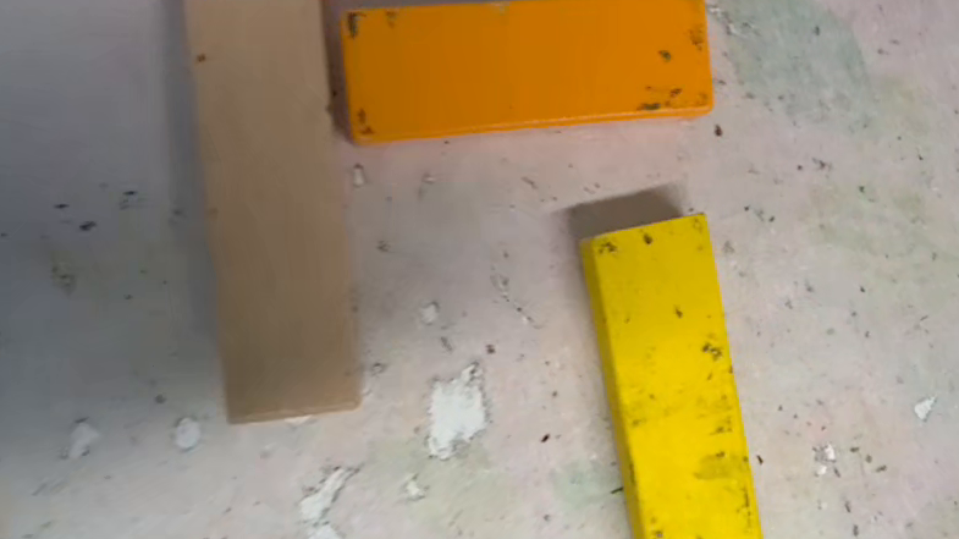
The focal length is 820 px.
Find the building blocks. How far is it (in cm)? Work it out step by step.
Location: (524, 66)
Opposite edges: (341, 77), (709, 51)
Size in the image = √((709 - 341)² + (77 - 51)²) = 369 px
Physical size ≈ 8.7 cm
Distance = focal length · physical size / size in the image = 820 · 8.7 / 369 = 19.3 cm
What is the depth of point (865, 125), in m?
0.219
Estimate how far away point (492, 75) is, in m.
0.190
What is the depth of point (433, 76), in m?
0.188
